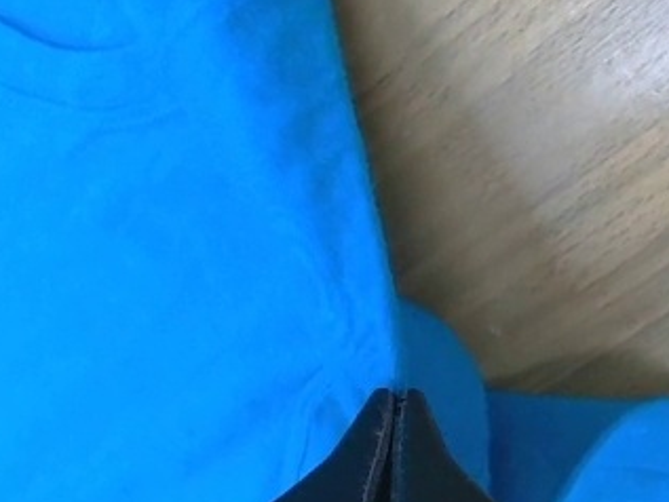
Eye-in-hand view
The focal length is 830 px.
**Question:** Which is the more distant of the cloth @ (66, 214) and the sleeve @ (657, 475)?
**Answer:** The cloth.

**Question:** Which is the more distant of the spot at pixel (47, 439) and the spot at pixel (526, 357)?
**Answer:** The spot at pixel (47, 439).

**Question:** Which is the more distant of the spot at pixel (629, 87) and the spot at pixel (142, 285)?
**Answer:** The spot at pixel (142, 285).

